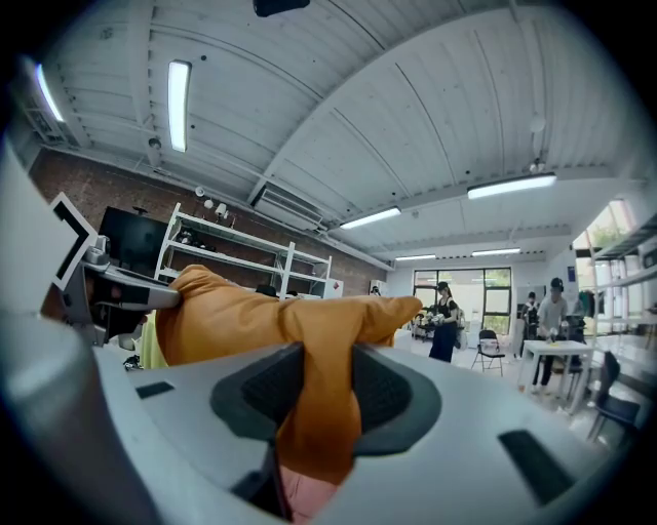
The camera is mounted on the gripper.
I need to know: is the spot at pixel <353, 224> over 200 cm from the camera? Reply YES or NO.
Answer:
YES
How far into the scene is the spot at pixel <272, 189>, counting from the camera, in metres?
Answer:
About 2.311 m from the camera.
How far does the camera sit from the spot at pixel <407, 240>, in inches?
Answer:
Somewhere near 156.9 in.
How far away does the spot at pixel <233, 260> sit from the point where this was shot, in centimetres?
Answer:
About 210.4 cm.
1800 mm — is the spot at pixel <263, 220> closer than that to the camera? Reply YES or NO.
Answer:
NO
